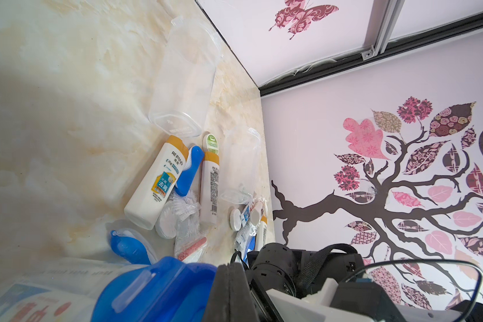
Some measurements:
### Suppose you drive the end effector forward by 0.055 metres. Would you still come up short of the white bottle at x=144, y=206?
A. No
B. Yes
B. Yes

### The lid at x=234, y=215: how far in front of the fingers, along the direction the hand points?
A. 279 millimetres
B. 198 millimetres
A. 279 millimetres

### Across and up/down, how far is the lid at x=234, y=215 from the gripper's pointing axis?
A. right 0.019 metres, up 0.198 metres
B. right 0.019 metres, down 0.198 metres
B. right 0.019 metres, down 0.198 metres

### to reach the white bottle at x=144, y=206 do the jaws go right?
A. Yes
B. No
B. No

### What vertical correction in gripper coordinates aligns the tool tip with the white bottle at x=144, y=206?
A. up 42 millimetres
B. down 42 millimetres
B. down 42 millimetres

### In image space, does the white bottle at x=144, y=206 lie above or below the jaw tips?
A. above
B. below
A. above

